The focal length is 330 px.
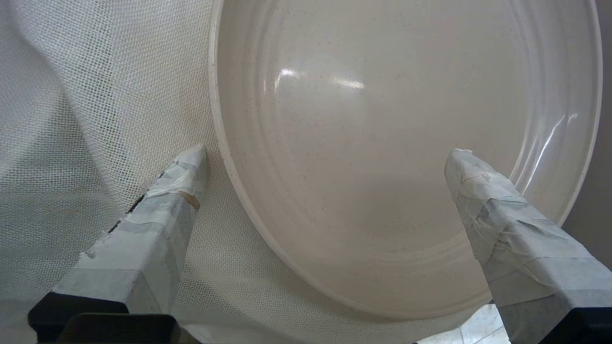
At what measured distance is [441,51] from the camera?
0.523 ft

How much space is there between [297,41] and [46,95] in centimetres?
9.2

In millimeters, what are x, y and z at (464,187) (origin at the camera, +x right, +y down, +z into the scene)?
(53, 5, 108)

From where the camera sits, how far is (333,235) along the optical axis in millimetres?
142

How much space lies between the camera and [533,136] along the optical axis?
7.19 inches

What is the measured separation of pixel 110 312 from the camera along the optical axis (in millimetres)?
65

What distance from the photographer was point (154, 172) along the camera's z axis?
0.114 metres

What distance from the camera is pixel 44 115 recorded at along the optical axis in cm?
10.9

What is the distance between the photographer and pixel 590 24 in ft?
0.582

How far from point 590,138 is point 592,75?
0.035m

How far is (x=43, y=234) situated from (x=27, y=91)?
56 mm

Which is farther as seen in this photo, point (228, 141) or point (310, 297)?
point (310, 297)

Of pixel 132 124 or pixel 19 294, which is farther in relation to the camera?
pixel 19 294

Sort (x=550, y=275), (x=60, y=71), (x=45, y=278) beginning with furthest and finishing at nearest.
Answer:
(x=45, y=278)
(x=60, y=71)
(x=550, y=275)

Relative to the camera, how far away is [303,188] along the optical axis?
13.8 centimetres

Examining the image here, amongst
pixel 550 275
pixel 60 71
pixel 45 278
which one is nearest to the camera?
pixel 550 275

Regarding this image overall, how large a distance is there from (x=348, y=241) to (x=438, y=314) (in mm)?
52

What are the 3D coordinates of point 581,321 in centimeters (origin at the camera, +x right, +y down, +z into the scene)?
(5.5, 3.0, 6.4)

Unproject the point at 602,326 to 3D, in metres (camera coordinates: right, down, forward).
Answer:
(0.058, 0.030, 0.063)

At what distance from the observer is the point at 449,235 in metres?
0.160

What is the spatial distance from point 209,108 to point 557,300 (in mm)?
114
